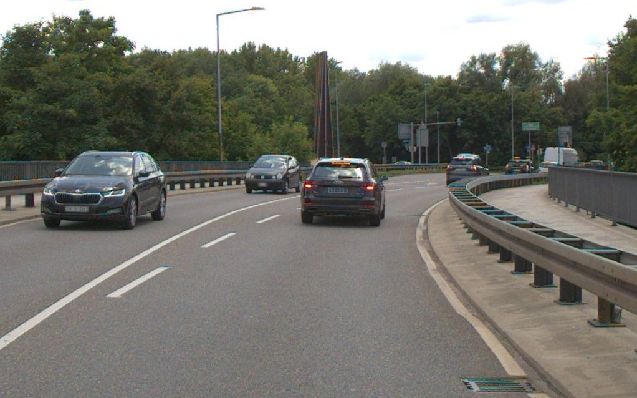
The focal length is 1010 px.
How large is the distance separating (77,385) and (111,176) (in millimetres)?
14320

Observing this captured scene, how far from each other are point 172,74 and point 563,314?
4899cm

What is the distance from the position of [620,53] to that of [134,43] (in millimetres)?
37884

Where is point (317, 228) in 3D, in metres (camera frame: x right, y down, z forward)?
(-0.03, 0.58, 21.53)

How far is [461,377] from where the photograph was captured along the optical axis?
722 centimetres

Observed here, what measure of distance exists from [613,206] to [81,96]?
112ft

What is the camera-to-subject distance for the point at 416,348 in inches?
331

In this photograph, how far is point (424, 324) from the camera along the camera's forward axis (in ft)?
31.4

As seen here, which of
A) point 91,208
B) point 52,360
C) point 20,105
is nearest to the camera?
point 52,360

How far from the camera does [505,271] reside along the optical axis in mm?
12927

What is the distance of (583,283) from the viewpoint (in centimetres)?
840

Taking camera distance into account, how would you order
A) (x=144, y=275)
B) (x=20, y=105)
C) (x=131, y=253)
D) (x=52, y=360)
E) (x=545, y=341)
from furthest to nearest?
(x=20, y=105) > (x=131, y=253) > (x=144, y=275) > (x=545, y=341) > (x=52, y=360)

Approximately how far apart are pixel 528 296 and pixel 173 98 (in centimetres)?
4384

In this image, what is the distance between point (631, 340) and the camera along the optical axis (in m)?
8.04

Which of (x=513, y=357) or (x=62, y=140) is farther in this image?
(x=62, y=140)

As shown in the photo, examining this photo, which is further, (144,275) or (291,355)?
(144,275)

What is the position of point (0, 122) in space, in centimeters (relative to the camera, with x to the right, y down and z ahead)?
(-1636, -373, 5116)

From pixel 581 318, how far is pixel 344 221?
40.6ft

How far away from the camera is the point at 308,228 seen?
21092 mm

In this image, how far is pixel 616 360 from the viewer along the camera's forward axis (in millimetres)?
7344

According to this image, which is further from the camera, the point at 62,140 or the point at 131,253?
the point at 62,140

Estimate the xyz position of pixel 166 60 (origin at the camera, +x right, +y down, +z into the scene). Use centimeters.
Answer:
(-852, -740, 5596)

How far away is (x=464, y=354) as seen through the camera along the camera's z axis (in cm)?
809
